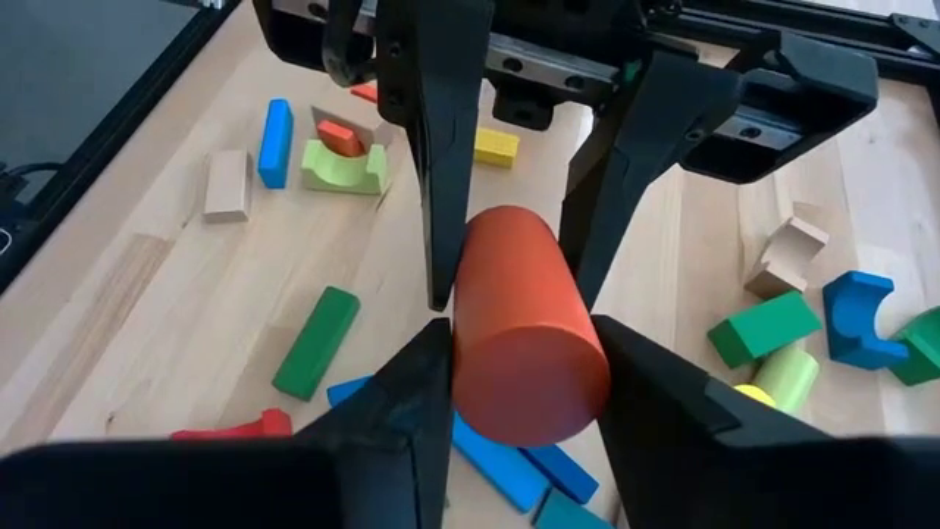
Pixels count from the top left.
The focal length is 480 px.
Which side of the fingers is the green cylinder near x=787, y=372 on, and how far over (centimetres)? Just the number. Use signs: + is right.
+19.4
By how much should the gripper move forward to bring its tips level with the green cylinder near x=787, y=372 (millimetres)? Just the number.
164
